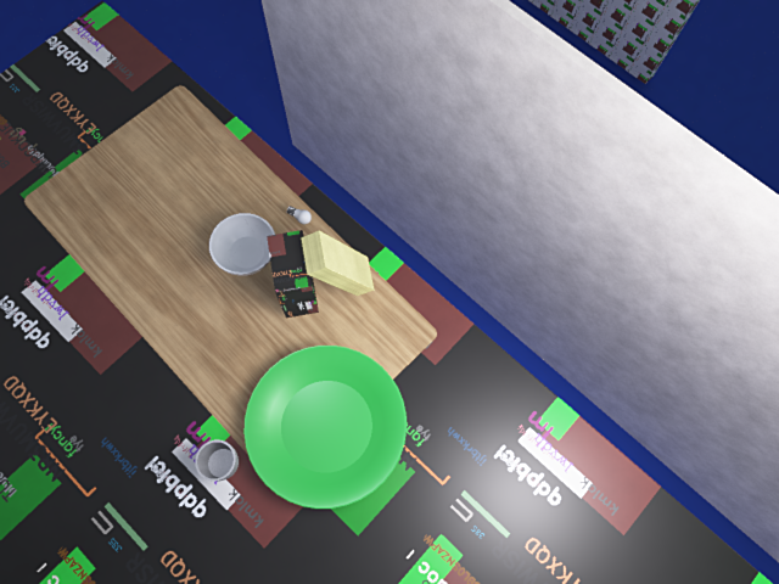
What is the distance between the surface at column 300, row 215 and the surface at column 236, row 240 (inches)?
~4.3 inches
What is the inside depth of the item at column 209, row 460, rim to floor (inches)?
~1.7 inches
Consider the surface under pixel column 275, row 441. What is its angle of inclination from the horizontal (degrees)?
~19 deg
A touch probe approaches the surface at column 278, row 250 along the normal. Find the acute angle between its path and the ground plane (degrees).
~90 deg
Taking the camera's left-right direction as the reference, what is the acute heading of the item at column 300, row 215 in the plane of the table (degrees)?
~28 deg
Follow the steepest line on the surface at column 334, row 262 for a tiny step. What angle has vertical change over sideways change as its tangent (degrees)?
~62 deg
